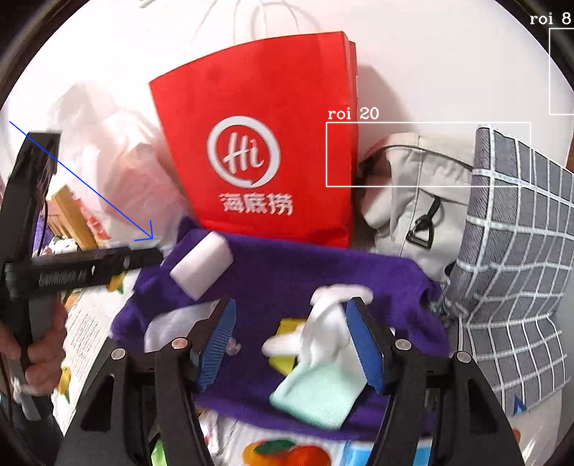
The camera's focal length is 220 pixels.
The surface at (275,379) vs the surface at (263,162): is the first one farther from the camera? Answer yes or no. no
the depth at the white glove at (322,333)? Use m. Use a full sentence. Judging by eye, the white glove at (322,333) is 0.159 m from the camera.
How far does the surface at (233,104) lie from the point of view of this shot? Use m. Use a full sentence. From where the picture was taken, the surface at (233,104) is about 0.180 m away.
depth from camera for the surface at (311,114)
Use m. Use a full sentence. The distance between the lens and the surface at (311,114) is 0.173 m.
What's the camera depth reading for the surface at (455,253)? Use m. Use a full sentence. In camera coordinates, the surface at (455,253) has a depth of 0.203 m.
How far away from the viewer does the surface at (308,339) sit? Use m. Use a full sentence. Looking through the camera, the surface at (308,339) is about 0.159 m away.
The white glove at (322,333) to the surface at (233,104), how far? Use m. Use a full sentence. Measured in 3D, the distance from the white glove at (322,333) to the surface at (233,104) is 0.222 m.
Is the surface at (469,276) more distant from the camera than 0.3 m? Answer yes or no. no
